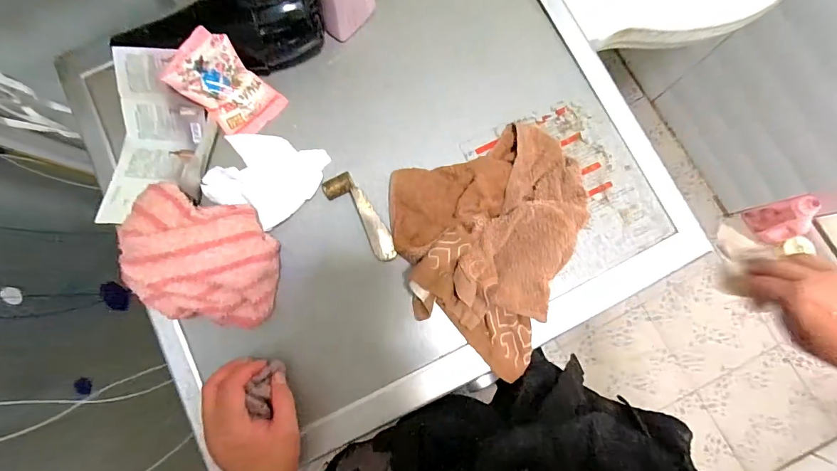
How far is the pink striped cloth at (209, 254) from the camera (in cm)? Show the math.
Edges: (119, 254), (279, 254)
Actual span ≈ 15.7 cm
Span in pixels = 279 − 119 = 160 px
Focal length ≈ 400 px
Distance = focal length × actual span / span in pixels = 400 × 15.7 / 160 = 39.2 cm
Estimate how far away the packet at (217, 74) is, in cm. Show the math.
Edges: (182, 43), (272, 120)
Actual span ≈ 12.9 cm
Span in pixels = √((272 − 182)² + (120 − 43)²) = 118 px
Distance = focal length × actual span / span in pixels = 400 × 12.9 / 118 = 43.7 cm
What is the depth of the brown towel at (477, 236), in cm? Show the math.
Edges: (510, 123), (510, 382)
Actual span ≈ 27.3 cm
Span in pixels = 382 − 123 = 259 px
Distance = focal length × actual span / span in pixels = 400 × 27.3 / 259 = 42.2 cm
